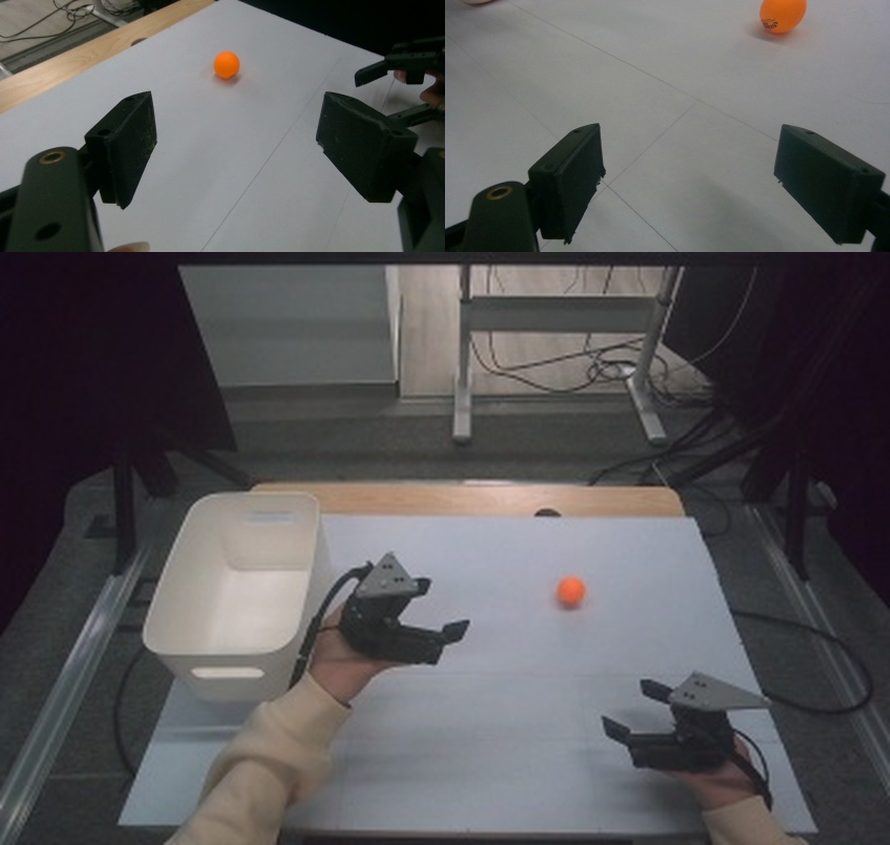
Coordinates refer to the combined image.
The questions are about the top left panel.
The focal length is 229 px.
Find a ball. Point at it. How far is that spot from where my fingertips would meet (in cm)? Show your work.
Where the fingertips would meet: at (232, 115), depth ≈ 10.8 cm
Ball: at (226, 64), depth ≈ 33.4 cm
Ahead = object depth − fingertip depth = 33.4 − 10.8 = 22.6 cm
Right of the fingertips ≈ 0.1 cm
Down from the fingertips ≈ -8.5 cm
Straight-line distance = √(ahead² + right² + down²) = √(22.6² + 0.1² + (-8.5)²) = 24.1 cm
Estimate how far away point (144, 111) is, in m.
0.097
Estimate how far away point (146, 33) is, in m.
0.468
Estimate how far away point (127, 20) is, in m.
1.788
